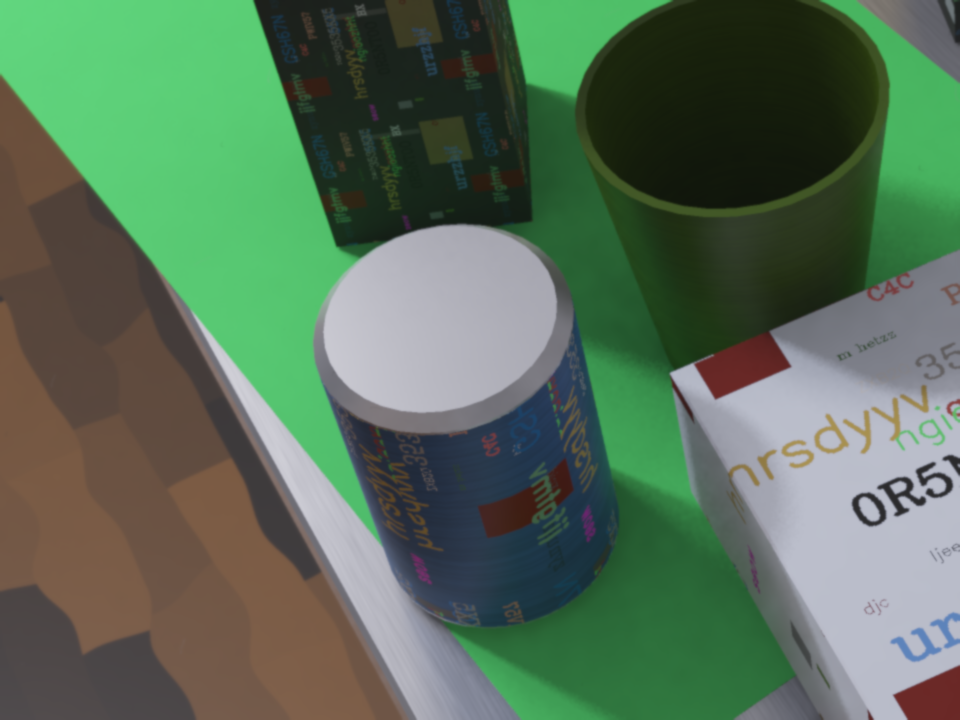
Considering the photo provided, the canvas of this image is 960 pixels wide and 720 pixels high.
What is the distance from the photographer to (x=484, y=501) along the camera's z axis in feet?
2.210

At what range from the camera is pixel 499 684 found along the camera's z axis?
2.359 ft

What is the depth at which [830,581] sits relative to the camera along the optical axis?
0.648 m

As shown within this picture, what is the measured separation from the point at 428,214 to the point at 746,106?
0.126m

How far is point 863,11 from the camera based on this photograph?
2.833 ft

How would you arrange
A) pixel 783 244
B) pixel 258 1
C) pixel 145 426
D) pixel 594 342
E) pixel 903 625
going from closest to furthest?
1. pixel 903 625
2. pixel 783 244
3. pixel 258 1
4. pixel 594 342
5. pixel 145 426

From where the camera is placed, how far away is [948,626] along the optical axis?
2.077 ft

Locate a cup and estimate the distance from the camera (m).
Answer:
[733, 145], 0.767 m

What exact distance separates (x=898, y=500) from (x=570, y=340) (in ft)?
0.330

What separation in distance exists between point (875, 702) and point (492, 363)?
0.447 feet

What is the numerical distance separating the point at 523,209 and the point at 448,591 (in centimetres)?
16.4

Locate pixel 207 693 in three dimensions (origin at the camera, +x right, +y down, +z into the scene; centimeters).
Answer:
(-19.7, 24.1, 172.9)

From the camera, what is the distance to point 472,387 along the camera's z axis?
649mm

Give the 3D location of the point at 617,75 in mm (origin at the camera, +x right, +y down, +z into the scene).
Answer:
(42, -86, 727)

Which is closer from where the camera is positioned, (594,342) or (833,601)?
(833,601)

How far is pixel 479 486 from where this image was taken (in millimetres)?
668

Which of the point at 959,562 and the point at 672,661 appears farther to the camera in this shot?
the point at 672,661

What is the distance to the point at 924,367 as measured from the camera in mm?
685
